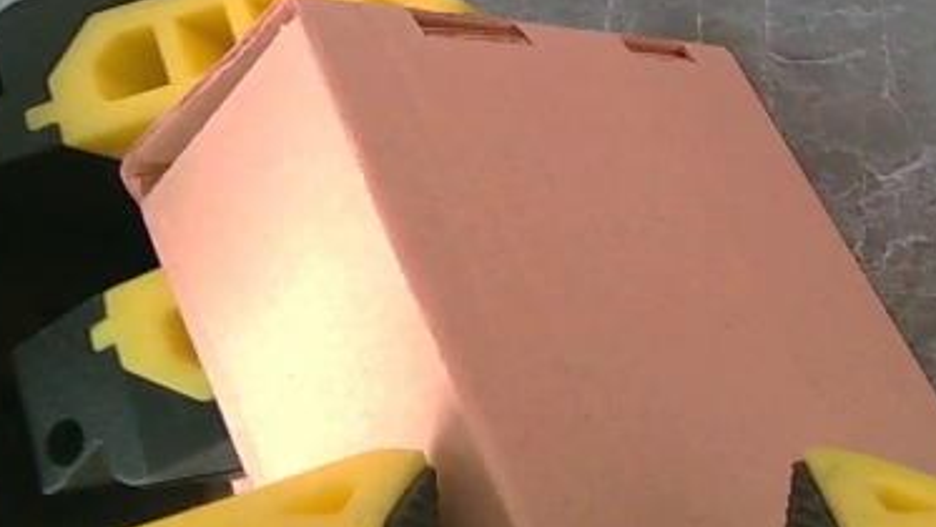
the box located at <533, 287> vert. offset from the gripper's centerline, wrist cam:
0.9 cm up
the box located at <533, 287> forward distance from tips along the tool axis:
2.1 cm
